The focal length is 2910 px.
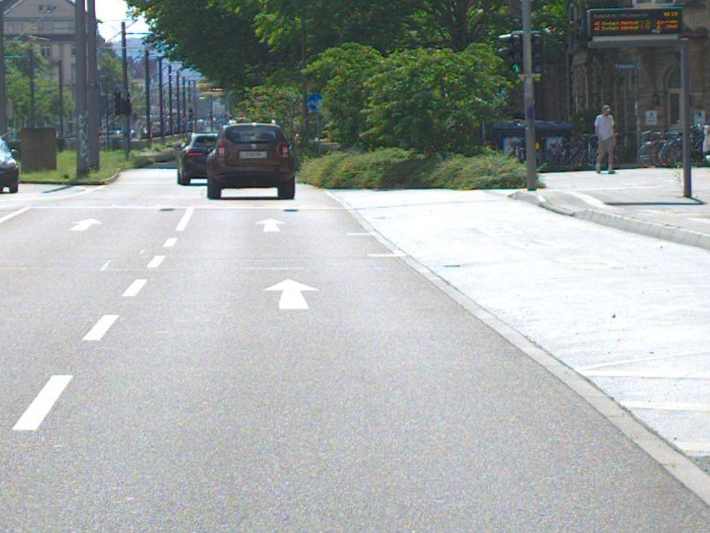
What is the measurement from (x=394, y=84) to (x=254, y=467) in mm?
64180

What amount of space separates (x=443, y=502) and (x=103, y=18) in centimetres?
6885

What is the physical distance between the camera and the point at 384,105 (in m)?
78.3

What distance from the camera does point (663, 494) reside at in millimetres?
11920

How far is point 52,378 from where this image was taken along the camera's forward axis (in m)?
17.0

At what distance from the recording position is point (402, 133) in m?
77.7

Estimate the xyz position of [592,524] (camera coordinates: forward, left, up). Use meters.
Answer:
(11.05, -0.90, -0.97)

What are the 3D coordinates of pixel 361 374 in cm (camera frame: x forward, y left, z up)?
(1736, -4, -64)

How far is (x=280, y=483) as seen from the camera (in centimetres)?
1225

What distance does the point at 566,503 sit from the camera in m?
11.6

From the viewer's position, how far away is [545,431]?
14.4 metres

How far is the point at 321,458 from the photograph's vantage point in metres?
13.2

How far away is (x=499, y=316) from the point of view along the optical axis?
23.1 metres

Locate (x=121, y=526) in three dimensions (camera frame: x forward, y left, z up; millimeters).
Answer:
(10957, 876, -969)

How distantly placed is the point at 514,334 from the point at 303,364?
10.7 feet
